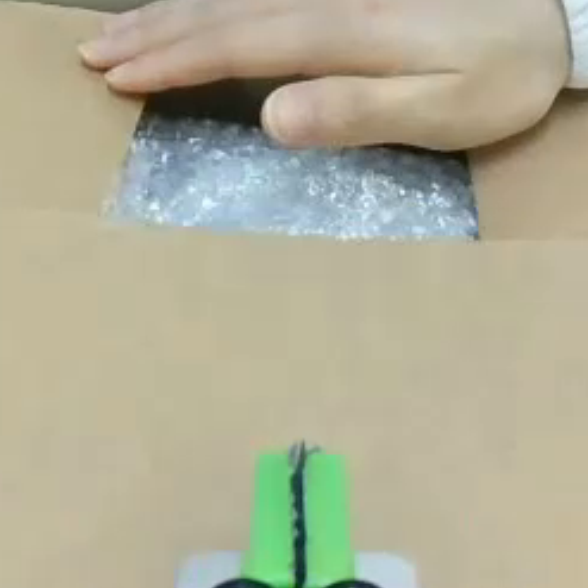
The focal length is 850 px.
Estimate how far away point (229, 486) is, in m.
0.16
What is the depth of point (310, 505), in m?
0.12
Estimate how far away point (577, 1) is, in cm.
25.3
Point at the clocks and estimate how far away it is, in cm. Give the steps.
Location: (298, 179)
Endpoints: (128, 150), (470, 174)
Apparent size = √((470 − 128)² + (174 − 150)²) = 343 px
Physical size ≈ 10.6 cm
Depth = focal length × physical size / apparent size = 850 × 10.6 / 343 = 26.3 cm
